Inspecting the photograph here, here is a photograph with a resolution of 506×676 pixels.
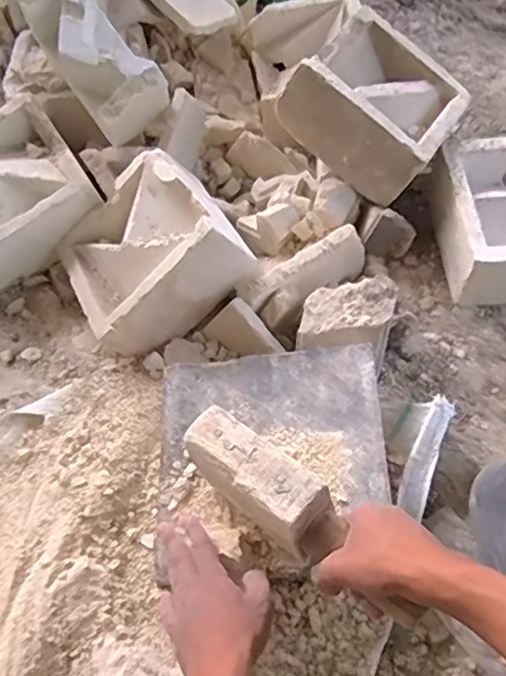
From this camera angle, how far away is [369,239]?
0.832 metres

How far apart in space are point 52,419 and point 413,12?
906 mm

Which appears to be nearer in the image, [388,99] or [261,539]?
[261,539]

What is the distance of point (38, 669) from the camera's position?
1.882 feet

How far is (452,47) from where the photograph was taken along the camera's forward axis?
1040mm

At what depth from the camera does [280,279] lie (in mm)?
759

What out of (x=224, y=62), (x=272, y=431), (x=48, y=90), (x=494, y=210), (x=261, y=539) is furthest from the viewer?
(x=224, y=62)

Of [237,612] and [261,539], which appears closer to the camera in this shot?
[237,612]

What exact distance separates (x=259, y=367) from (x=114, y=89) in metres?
0.425

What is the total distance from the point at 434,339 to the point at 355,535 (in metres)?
0.373

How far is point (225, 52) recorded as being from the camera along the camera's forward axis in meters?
1.021

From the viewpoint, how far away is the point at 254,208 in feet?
2.946

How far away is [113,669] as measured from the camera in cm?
57.3

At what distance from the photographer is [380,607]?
0.489 metres

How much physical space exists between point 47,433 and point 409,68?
2.231ft

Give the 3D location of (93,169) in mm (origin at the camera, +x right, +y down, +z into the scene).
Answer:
(-222, -235, 884)

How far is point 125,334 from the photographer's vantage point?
75.1cm

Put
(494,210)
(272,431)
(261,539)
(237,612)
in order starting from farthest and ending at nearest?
1. (494,210)
2. (272,431)
3. (261,539)
4. (237,612)

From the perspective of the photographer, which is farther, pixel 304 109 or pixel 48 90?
pixel 48 90

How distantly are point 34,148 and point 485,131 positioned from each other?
0.667m

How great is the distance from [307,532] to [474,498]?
0.736 feet

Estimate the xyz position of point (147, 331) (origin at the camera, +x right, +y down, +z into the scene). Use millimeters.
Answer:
(-129, -7, 768)

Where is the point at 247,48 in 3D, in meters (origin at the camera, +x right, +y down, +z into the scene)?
(-0.009, -0.474, 1.039)
